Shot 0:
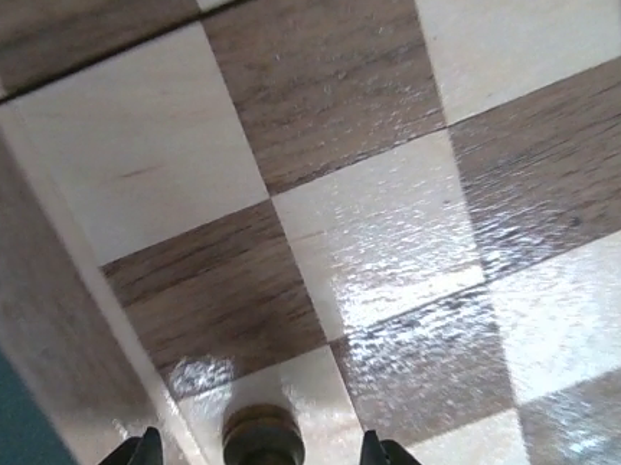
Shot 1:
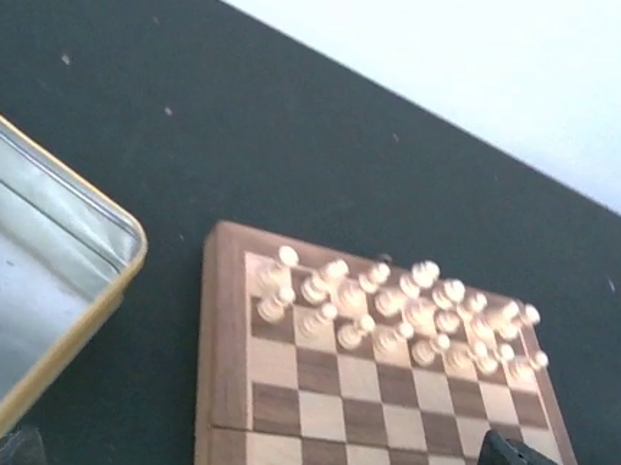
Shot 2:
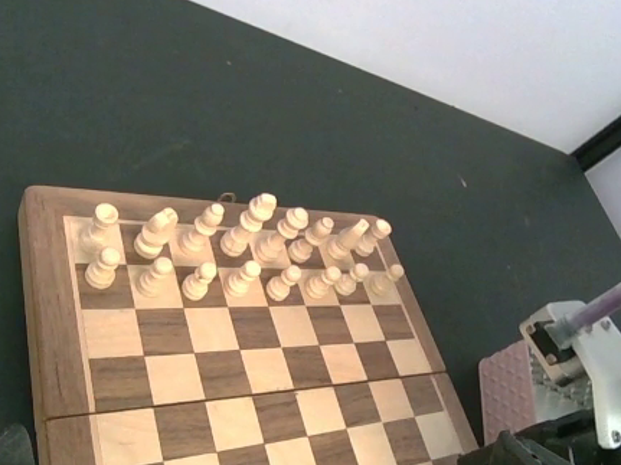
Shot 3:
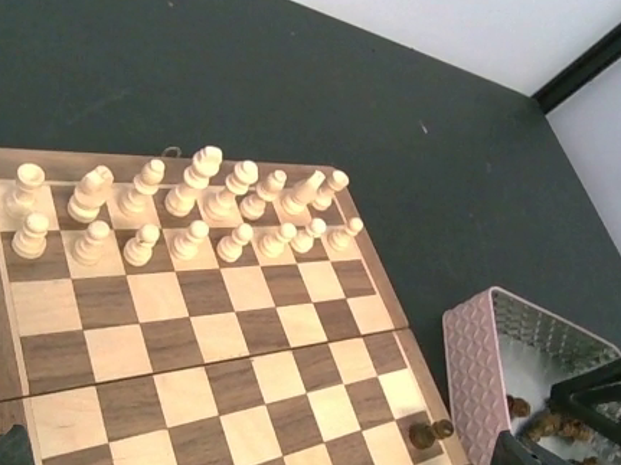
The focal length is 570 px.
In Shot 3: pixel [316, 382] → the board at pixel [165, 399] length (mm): 99
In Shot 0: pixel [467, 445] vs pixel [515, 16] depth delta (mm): 25
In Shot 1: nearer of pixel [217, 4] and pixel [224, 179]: pixel [224, 179]
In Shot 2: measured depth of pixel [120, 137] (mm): 417
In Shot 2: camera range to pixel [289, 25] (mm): 656
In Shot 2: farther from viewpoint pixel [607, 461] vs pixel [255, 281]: pixel [255, 281]
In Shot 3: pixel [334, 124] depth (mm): 546
